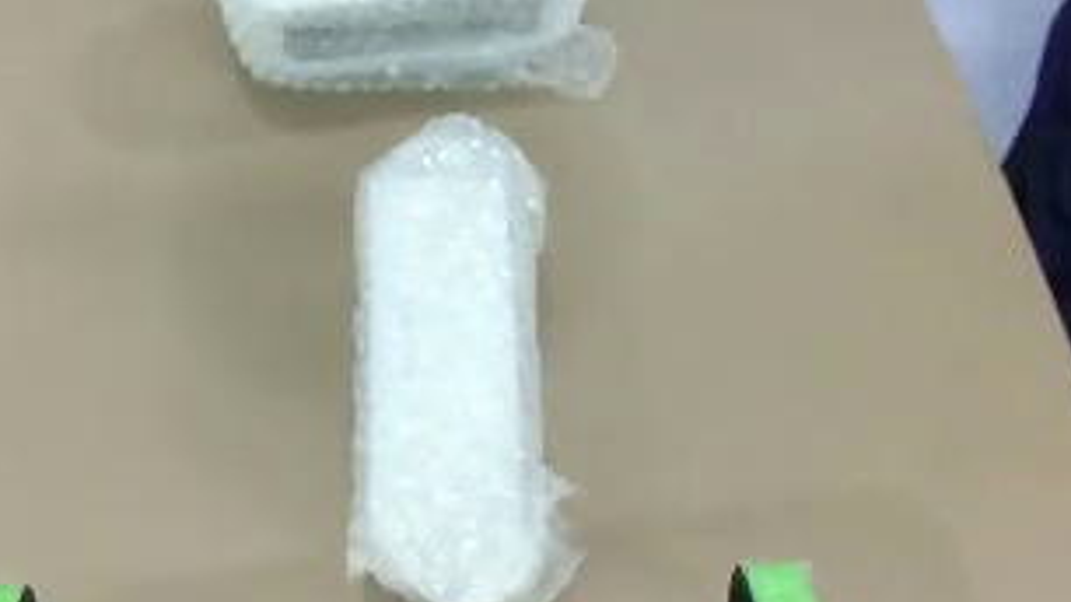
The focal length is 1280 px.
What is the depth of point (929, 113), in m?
0.547
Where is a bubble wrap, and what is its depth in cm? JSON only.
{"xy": [453, 526], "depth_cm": 36.9}
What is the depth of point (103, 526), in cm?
45.3
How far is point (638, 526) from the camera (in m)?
0.450
